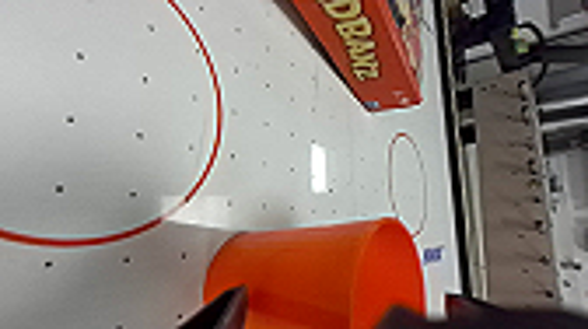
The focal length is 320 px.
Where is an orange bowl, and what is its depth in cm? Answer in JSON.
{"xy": [323, 274], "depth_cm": 11.4}
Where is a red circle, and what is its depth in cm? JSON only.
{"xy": [113, 131], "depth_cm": 12.6}
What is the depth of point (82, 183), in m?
0.115
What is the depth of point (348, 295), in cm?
10.5
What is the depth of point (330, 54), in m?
0.245
